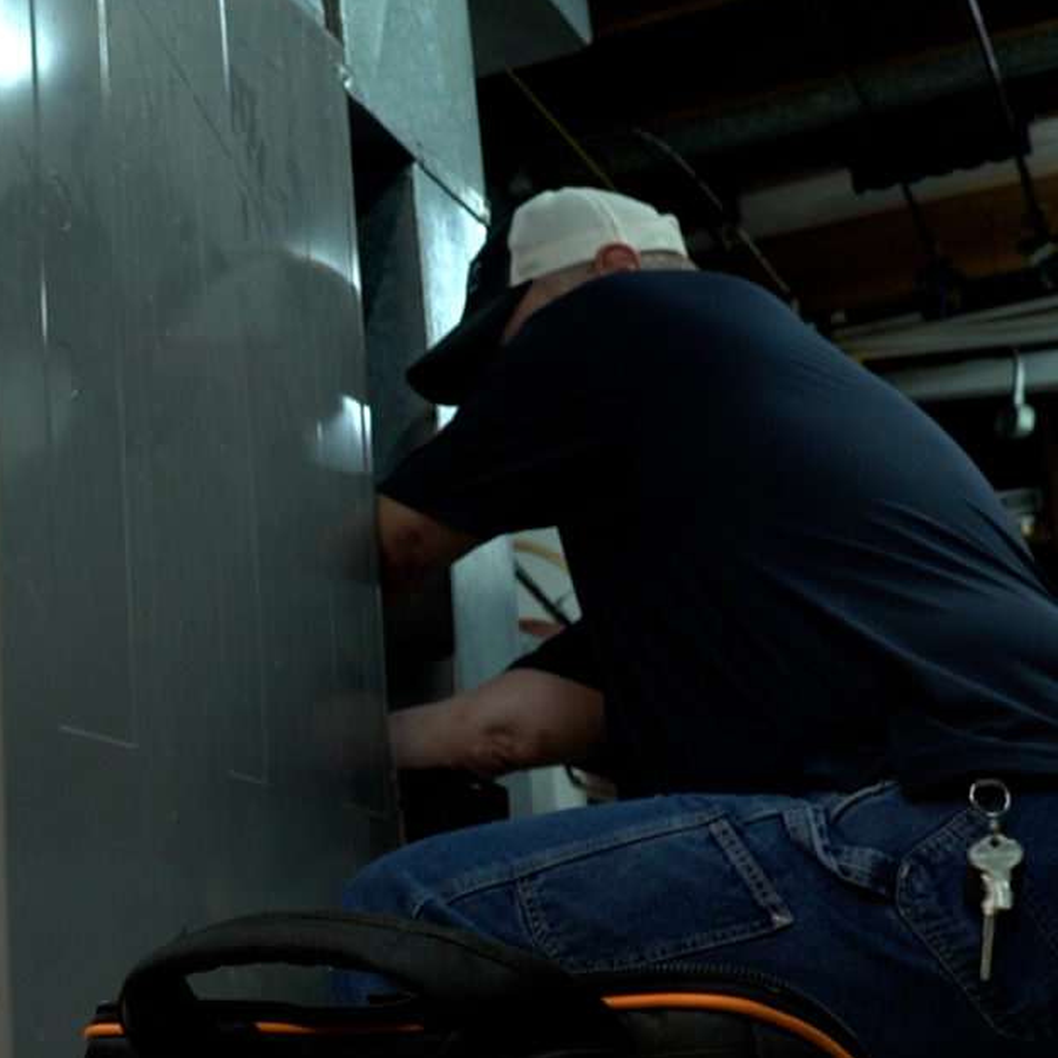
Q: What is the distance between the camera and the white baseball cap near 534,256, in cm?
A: 240
